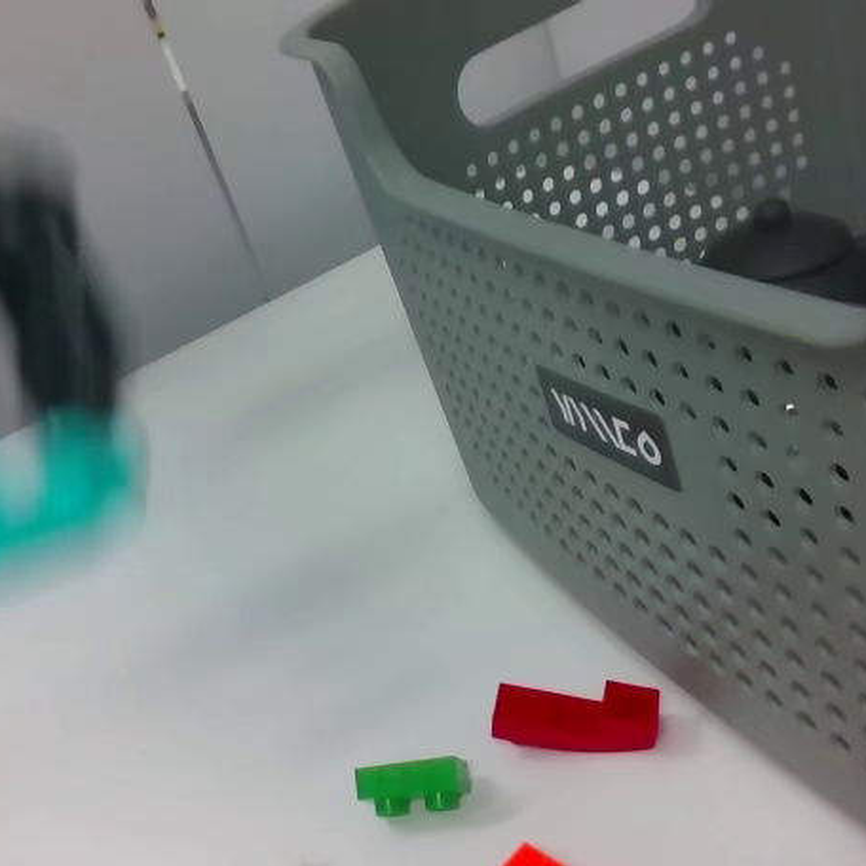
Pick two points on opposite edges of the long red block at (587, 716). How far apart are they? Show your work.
True size ≈ 4.7 cm
Opposite edges: (494, 716), (658, 716)
Size in the image = 658 - 494 = 164 px
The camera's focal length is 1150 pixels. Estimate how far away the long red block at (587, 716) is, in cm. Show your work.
Distance = focal length * true size / size in the image = 1150 * 4.7 / 164 = 33.0 cm
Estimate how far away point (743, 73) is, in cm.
47.0
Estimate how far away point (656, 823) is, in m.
0.315
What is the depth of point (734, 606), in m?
0.283
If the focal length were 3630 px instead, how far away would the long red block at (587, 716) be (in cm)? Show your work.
Distance = focal length * true size / size in the image = 3630 * 4.7 / 164 = 104.0 cm
